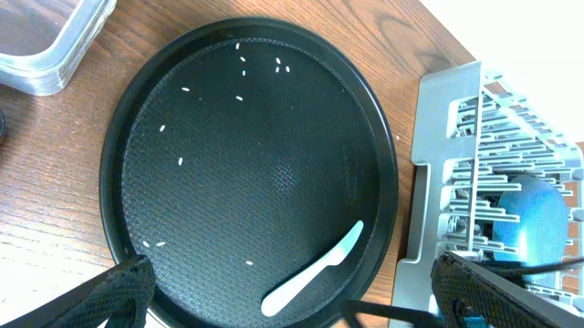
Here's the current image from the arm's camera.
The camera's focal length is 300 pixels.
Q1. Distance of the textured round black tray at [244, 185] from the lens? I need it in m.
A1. In this image, the depth of the textured round black tray is roughly 0.316 metres.

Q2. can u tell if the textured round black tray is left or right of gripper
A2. For alignment with the textured round black tray, the direction of travel is left.

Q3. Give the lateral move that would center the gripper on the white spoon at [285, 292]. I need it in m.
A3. Compared with the fingertips, the white spoon sits off to the side by 0.010 metres left.

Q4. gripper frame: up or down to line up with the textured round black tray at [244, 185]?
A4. In the gripper's frame, pointing straight at the textured round black tray at [244, 185] requires the gripper to move down.

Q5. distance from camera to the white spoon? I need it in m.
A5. Looking through the camera, the white spoon is about 0.329 metres away.

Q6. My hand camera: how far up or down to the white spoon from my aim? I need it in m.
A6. Viewed through the wrist-mounted camera, the white spoon is displaced vertically from the gripper's boresight by 0.201 metres down.

